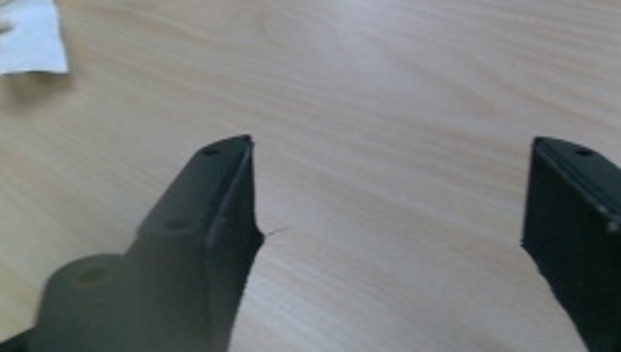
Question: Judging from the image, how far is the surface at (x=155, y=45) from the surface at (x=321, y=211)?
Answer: 0.127 m.

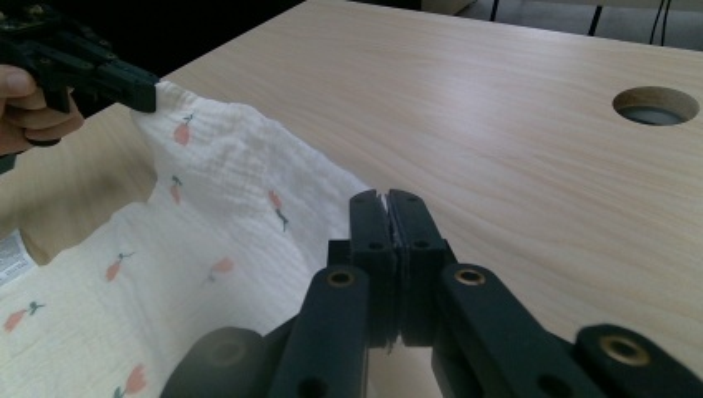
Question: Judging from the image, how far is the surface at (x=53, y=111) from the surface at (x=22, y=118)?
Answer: 0.024 m.

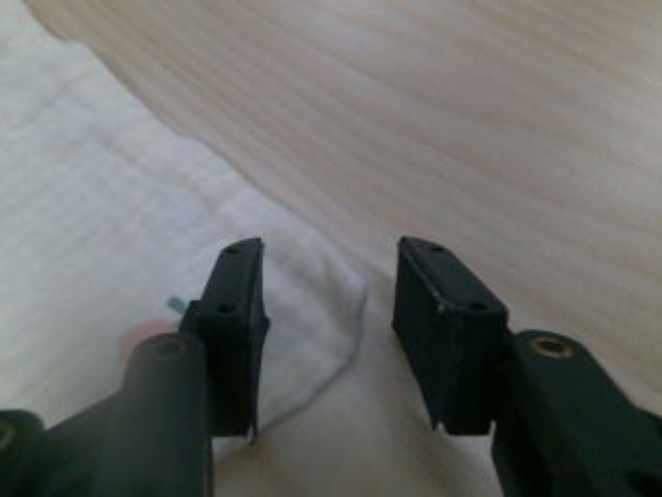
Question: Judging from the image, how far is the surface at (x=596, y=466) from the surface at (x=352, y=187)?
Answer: 0.094 m.

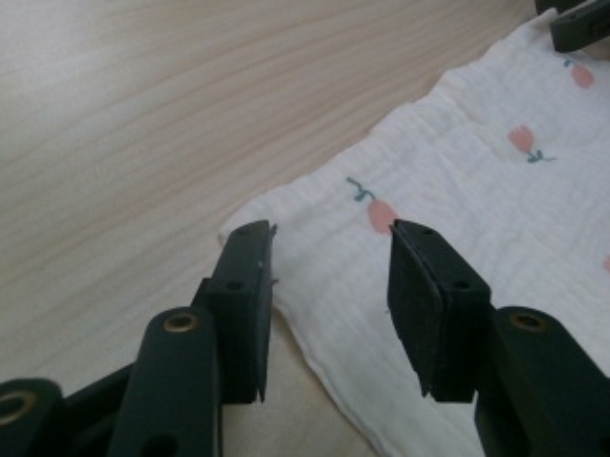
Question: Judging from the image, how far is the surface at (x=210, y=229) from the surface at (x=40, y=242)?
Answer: 0.052 m.

